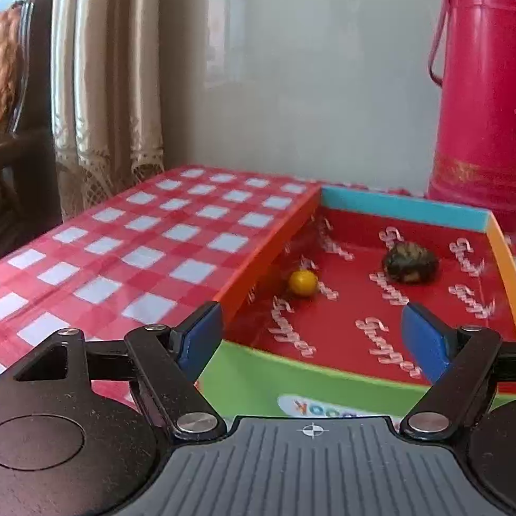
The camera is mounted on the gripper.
Between saying the dark rough fruit @ 408,262 is on the photo's right and saying it is on the photo's left, which is accurate, the first or the second?
=> The first.
Moving the dark rough fruit @ 408,262 which way, right or left, would make it less off-centre in the picture?
=> Left.
